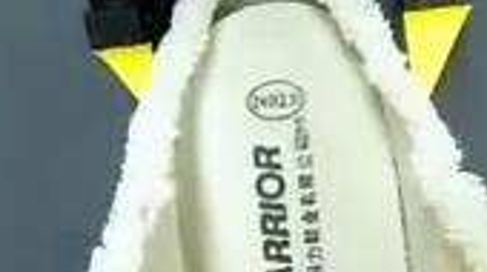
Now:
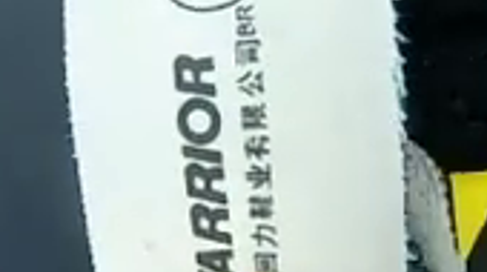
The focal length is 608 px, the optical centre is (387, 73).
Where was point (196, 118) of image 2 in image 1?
moved
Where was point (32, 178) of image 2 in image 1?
out of view
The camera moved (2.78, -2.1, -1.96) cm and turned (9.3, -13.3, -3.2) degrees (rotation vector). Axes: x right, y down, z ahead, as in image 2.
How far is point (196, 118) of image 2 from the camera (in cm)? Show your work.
Match in image 1: it moved, so can't triangulate
Depth by eye: about 10.4 cm
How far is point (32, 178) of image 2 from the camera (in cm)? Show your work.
Match in image 1: out of view, so can't triangulate
Depth by eye: about 26.7 cm
